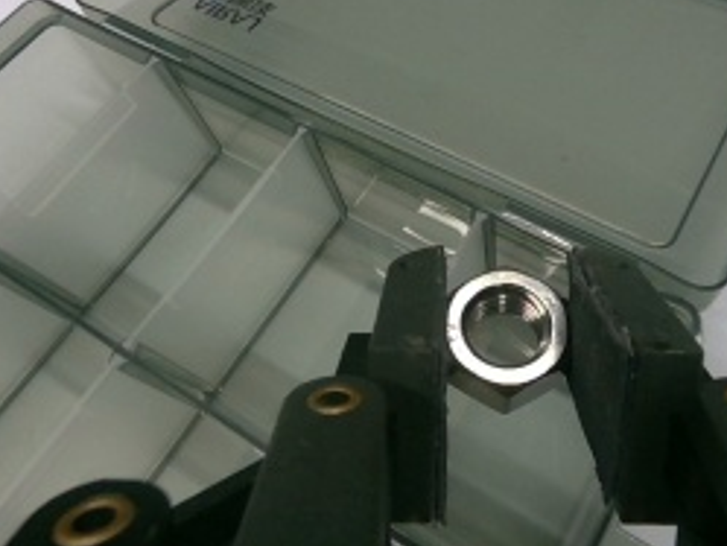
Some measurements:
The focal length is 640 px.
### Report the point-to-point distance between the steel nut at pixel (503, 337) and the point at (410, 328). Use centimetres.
2.2

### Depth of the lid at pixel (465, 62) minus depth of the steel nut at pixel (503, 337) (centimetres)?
10.5

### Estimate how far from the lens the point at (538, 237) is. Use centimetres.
12.9

